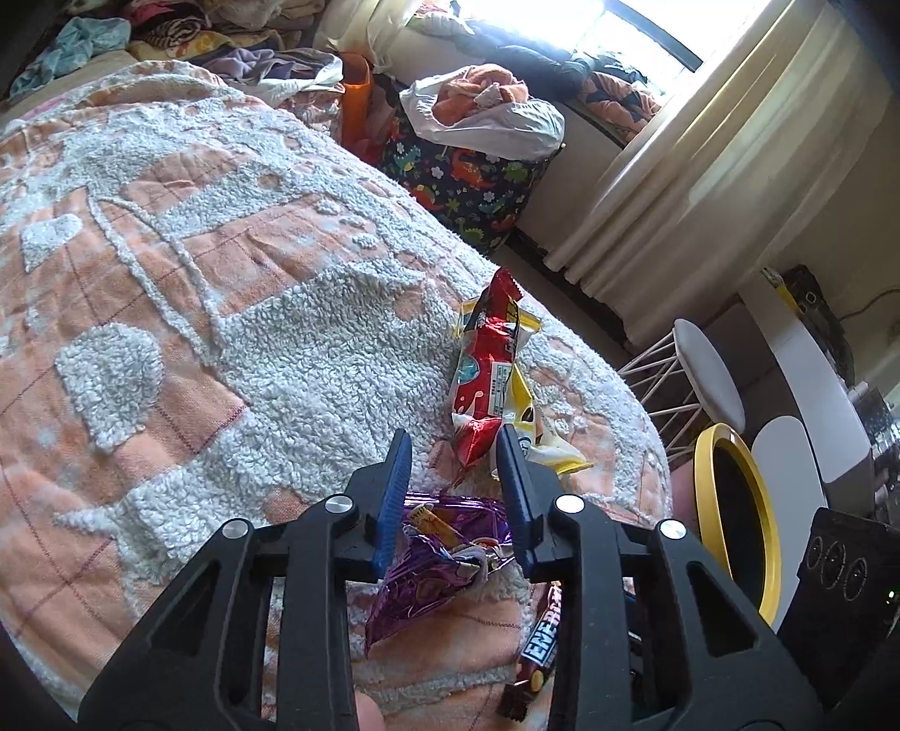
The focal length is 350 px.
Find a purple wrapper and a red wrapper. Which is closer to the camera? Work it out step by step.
Purple wrapper: at (426, 577), depth ~ 8.8 cm
Red wrapper: at (492, 328), depth ~ 15.4 cm
Comparison: 8.8 < 15.4
Closer: purple wrapper
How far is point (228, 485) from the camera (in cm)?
9.3
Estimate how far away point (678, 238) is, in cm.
98.4
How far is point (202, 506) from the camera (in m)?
0.08
